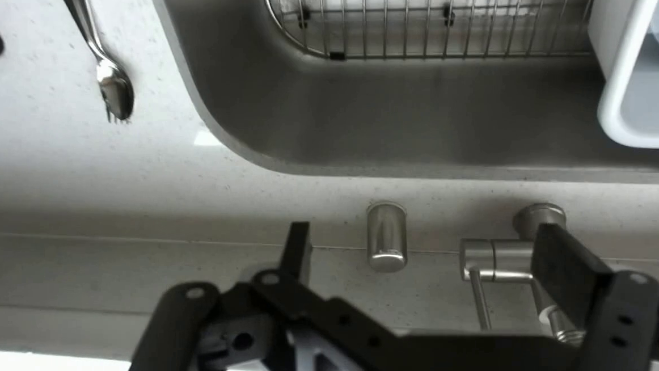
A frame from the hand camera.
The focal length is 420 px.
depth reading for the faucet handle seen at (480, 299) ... 38 centimetres
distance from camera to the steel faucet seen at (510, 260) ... 40 centimetres
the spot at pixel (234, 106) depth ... 46 centimetres
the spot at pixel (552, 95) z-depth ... 52 centimetres
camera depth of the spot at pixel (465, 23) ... 54 centimetres
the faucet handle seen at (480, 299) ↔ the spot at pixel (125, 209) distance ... 43 centimetres
